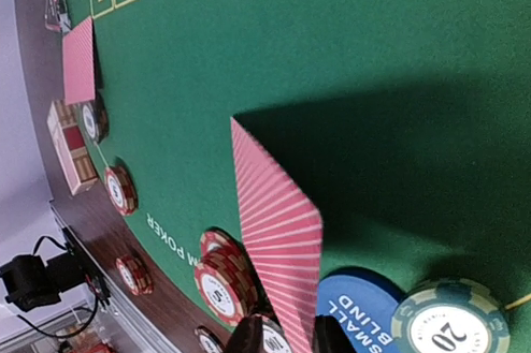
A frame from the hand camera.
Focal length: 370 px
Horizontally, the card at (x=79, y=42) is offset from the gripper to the left.
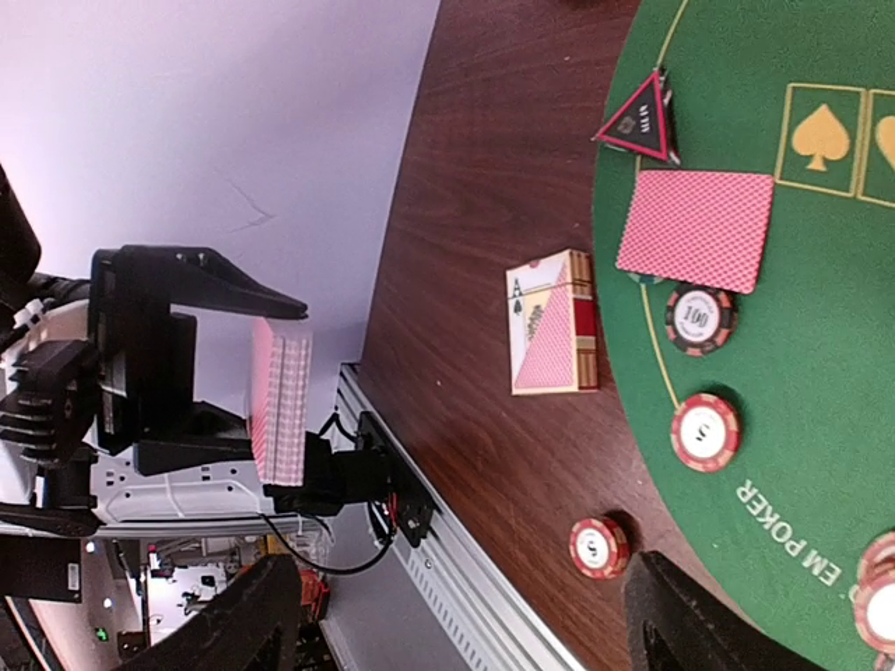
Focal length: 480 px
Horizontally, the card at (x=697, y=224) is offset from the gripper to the right.
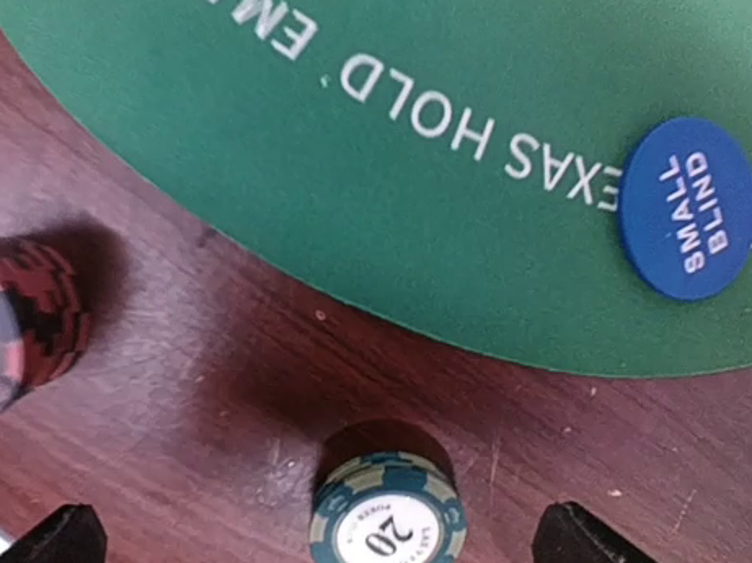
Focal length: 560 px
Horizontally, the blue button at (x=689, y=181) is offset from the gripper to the right.
